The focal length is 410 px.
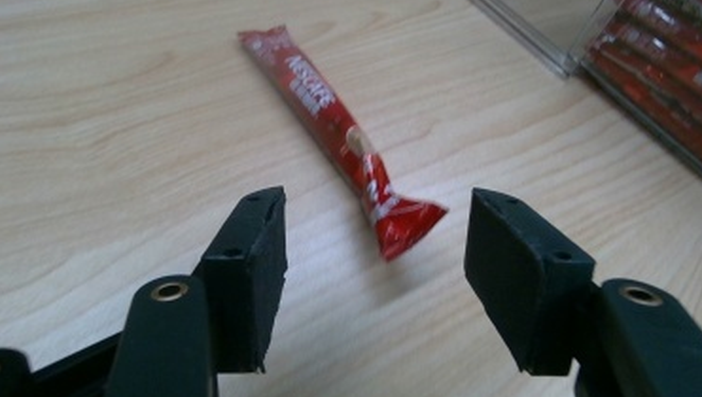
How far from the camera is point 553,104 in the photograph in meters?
0.229

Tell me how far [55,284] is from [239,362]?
0.088 metres

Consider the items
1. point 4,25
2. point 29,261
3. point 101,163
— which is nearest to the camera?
point 29,261

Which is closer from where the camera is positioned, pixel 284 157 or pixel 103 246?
pixel 103 246

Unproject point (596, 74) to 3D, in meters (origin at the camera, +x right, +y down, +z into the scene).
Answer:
(0.141, -0.071, 0.238)

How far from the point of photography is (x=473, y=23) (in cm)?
26.4

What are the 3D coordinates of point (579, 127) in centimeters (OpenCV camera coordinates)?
(12.1, -3.8, 22.1)

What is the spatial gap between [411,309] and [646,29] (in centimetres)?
18.9

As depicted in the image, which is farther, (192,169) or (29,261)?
(192,169)

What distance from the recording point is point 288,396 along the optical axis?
0.120 meters

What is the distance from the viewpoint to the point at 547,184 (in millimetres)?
192

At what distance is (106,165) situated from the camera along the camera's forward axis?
0.153 m

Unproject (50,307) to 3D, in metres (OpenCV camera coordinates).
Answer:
(-0.092, 0.033, 0.121)

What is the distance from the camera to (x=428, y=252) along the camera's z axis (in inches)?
6.23

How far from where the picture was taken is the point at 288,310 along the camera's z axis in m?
0.135

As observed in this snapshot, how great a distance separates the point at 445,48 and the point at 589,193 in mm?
113

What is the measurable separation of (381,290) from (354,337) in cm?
2.0

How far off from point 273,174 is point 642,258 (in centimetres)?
15.8

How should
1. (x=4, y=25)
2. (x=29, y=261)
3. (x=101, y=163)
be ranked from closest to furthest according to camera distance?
(x=29, y=261), (x=101, y=163), (x=4, y=25)

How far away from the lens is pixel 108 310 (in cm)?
12.4

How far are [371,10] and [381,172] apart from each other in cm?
13.9

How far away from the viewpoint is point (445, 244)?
162 millimetres

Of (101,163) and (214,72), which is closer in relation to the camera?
(101,163)
